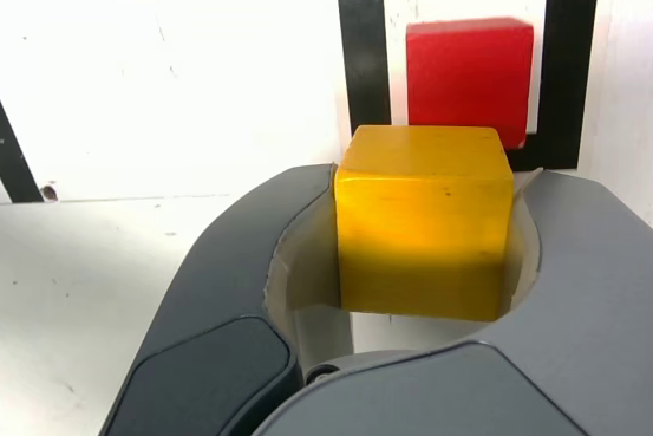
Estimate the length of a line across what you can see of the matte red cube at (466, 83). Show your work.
Real size ~ 3.8 cm
Opposite edges: (407, 83), (529, 83)
Size in pixels = 529 - 407 = 122 px
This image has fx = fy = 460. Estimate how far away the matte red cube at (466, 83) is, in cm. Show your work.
Distance = focal length * real size / size in pixels = 460 * 3.8 / 122 = 14.3 cm
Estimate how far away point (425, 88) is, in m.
0.15
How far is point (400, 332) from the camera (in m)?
0.25
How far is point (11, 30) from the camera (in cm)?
20.6
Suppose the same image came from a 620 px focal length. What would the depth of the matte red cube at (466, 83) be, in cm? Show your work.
Distance = focal length * real size / size in pixels = 620 * 3.8 / 122 = 19.3 cm
